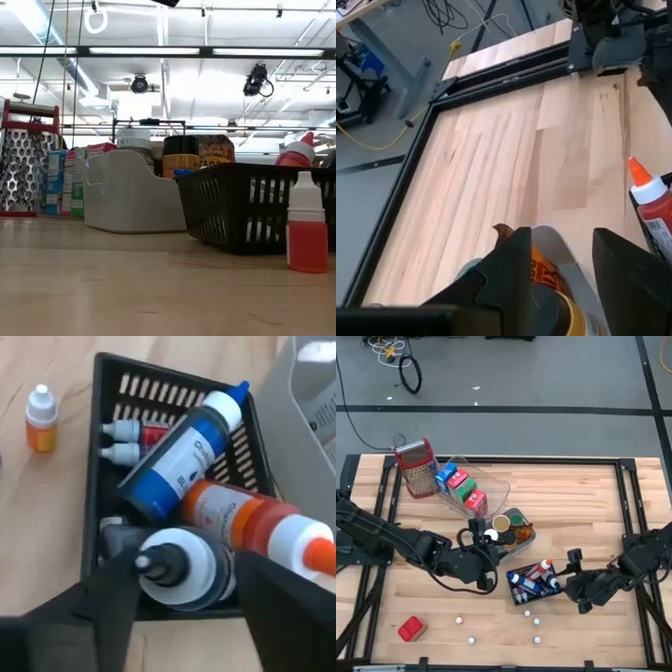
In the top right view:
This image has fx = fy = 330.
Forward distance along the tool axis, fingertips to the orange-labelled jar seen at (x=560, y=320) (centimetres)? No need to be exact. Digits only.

10

